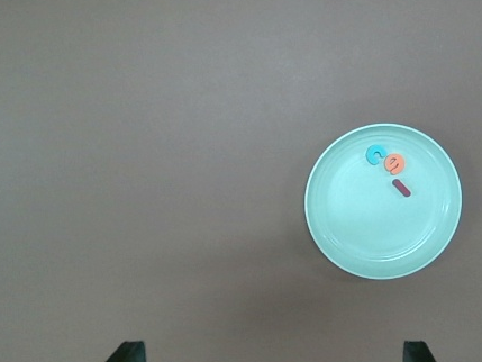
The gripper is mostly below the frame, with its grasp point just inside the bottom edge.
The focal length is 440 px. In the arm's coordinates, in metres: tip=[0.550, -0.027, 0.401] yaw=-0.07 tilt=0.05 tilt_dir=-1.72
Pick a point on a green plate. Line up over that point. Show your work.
Green plate: at (373, 232)
Going straight down, the gripper lands at: (296, 192)
Gap right in the image: about 0.098 m
Gap up in the image: about -0.053 m
Image right, in the arm's axes = (cos(yaw), sin(yaw)) = (cos(-0.07), sin(-0.07)) = (0.998, -0.070)
Image up, in the arm's axes = (-sin(yaw), cos(yaw)) = (0.070, 0.998)
Move = gap right * image right + gap up * image up = 0.098 * (0.998, -0.070) + (-0.053) * (0.070, 0.998) = (0.094, -0.060) m
Goal = tip + move = (0.550, -0.027) + (0.094, -0.060) = (0.644, -0.087) m
Length of the move = sqrt(0.094^2 + (-0.060)^2) = 0.112 m
Lined up before the move (within 0.02 m)? 0.112 >= 0.02, so no
